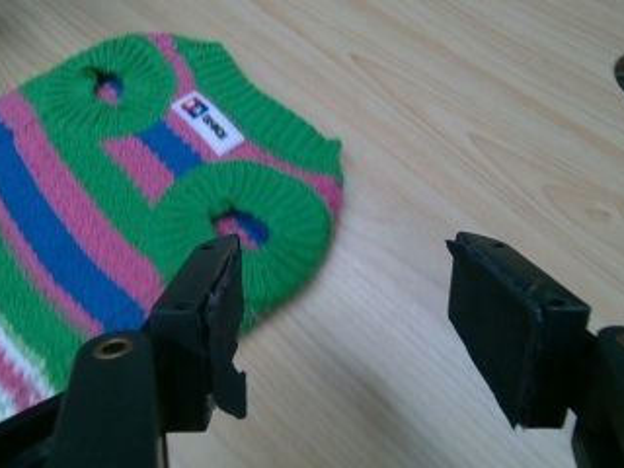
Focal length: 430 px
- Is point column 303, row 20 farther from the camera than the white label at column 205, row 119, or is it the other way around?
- Point column 303, row 20
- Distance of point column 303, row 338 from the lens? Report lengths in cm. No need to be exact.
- Approximately 15 centimetres
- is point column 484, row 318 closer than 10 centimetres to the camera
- Yes
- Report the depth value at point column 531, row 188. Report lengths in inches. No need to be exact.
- Approximately 7 inches
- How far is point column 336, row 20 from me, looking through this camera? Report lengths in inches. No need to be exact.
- Approximately 9 inches
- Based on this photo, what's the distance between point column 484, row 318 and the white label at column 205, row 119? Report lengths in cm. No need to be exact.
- Approximately 15 centimetres
